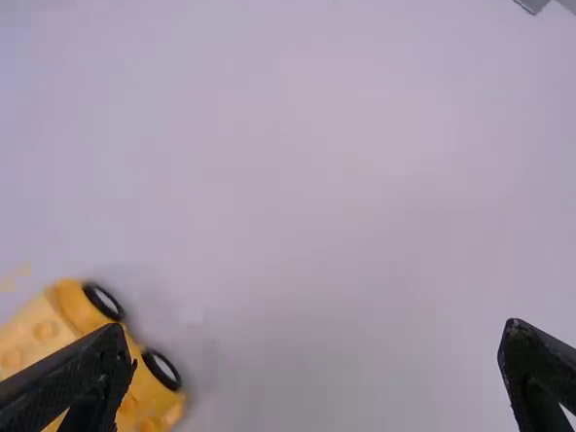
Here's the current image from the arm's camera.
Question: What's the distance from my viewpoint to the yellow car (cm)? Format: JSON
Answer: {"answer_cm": 18.3}

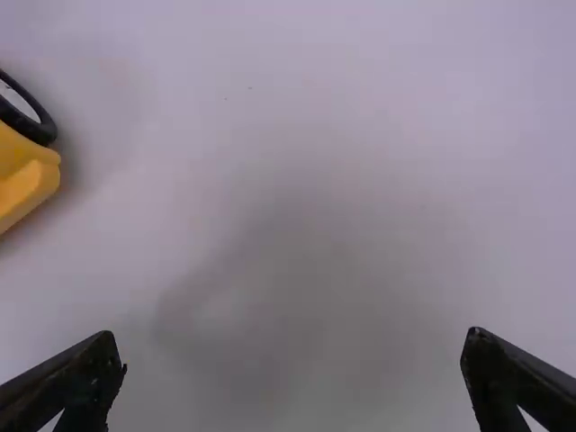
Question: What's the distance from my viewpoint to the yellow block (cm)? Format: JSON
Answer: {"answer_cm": 8.3}

